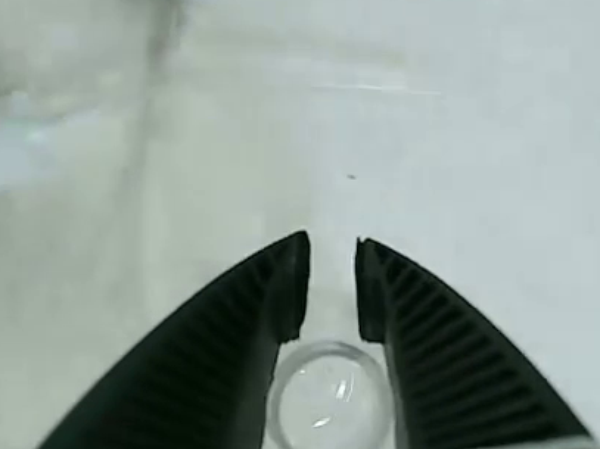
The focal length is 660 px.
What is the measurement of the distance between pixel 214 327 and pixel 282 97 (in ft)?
0.319

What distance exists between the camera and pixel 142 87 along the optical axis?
0.613 ft

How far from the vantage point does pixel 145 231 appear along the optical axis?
0.203 meters

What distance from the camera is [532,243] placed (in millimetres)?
221

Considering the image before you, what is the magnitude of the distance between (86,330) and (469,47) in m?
0.144

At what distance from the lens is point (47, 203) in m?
0.197

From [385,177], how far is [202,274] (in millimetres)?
64

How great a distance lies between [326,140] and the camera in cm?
19.9

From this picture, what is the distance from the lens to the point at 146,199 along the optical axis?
0.200 metres

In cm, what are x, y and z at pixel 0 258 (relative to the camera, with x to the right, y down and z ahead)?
(-8.5, 0.9, 20.2)

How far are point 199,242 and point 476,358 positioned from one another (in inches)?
4.72

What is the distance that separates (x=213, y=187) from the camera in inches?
7.90

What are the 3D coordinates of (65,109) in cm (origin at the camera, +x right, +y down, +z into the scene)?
(-6.3, -3.1, 18.7)

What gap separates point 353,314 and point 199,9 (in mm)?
108

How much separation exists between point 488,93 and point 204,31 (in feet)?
0.283

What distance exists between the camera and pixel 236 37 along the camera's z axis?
0.184 meters

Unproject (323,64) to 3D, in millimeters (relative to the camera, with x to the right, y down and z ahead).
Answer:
(7, -46, 189)

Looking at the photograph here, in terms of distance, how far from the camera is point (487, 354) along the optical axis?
0.104 metres
